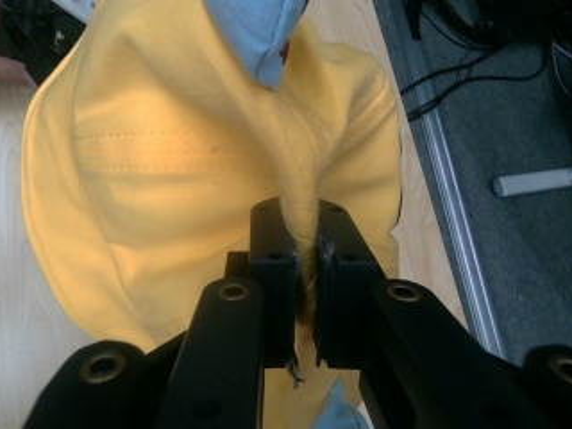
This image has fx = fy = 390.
is the spot at column 447, row 31 further away than 2.1 meters from cam
No.
Please tell me the depth of the spot at column 270, row 260 as seen from the camera. Reply in plain English.
The camera is 0.08 meters from the spot at column 270, row 260.
The spot at column 156, row 192 or the spot at column 553, row 302, which one's closer? Reply in plain English.
Closer: the spot at column 156, row 192
How far does the spot at column 556, row 147 lie from the point of view of this shot? Reply in plain English.
Looks like 1.58 meters.
Quick one: depth of the spot at column 547, row 181? Reply in plain English.
Close to 1.48 meters.
Depth estimate for the spot at column 515, row 267, please. Reply in plain English.
Around 1.39 meters.
